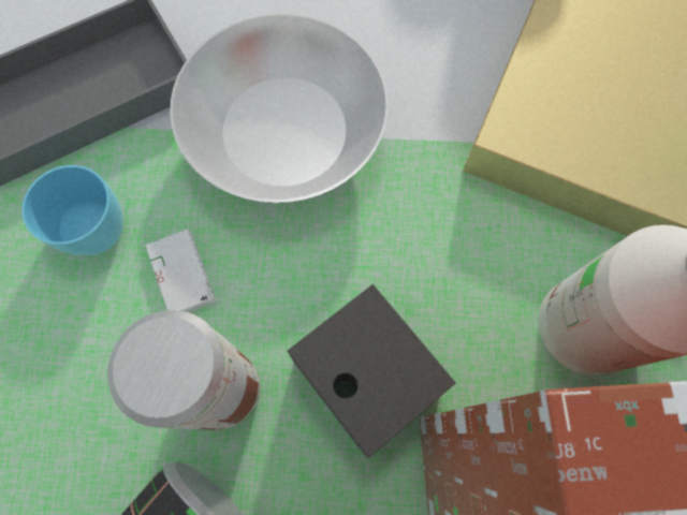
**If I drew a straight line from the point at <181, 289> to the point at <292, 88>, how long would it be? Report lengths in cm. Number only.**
18

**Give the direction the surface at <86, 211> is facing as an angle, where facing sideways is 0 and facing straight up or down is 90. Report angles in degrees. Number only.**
90

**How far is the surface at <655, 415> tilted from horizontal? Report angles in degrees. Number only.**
0

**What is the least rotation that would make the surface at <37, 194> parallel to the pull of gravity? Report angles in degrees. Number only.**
2

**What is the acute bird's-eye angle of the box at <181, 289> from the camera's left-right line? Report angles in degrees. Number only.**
67

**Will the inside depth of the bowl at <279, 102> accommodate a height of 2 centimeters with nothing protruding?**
Yep.

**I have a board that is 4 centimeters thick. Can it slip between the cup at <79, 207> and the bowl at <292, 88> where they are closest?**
Yep.

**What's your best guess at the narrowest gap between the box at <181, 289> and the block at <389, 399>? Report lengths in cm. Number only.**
7

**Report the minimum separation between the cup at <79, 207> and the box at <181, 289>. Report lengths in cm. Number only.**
2

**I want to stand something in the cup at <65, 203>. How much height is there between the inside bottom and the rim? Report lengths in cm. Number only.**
4

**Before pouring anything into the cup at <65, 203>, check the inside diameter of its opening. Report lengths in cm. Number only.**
5

